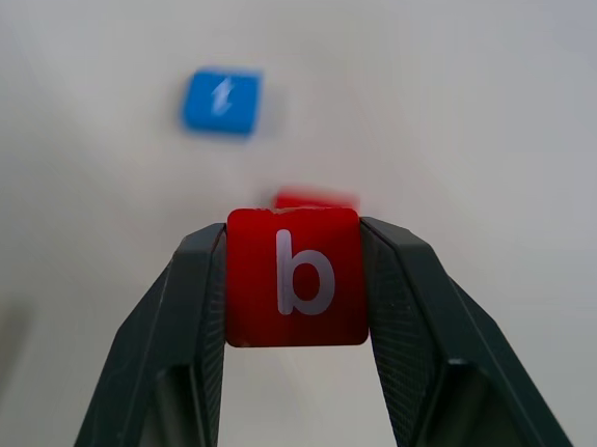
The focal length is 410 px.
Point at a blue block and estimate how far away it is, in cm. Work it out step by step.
Location: (222, 99)
Edge pixels: (186, 97), (257, 105)
Size in pixels = sqrt((257 - 186)^2 + (105 - 97)^2) = 71 px
Real size: about 3.2 cm
Depth = focal length * real size / size in pixels = 410 * 3.2 / 71 = 18.5 cm
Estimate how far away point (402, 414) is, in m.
0.07
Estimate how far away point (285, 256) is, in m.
0.09
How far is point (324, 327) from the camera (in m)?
0.09
